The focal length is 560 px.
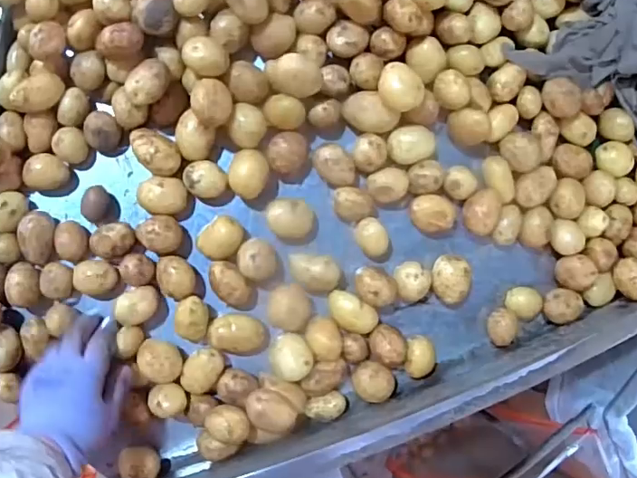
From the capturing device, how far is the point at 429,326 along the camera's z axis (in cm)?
58.1

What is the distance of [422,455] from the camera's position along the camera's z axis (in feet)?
3.930

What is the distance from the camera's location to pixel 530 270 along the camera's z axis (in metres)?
0.582

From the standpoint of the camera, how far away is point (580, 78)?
548 millimetres

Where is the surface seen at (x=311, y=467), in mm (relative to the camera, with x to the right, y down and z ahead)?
(-5, 213, 491)

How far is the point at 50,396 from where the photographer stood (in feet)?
1.401

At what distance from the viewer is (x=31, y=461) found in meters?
0.368

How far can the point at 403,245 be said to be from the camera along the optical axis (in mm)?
576

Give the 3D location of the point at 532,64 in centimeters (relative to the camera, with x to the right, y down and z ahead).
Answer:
(23.2, -19.1, 55.3)

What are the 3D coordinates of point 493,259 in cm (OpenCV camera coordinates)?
(18.9, 2.0, 58.1)

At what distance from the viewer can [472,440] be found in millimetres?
1332

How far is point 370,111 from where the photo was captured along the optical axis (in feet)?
1.748
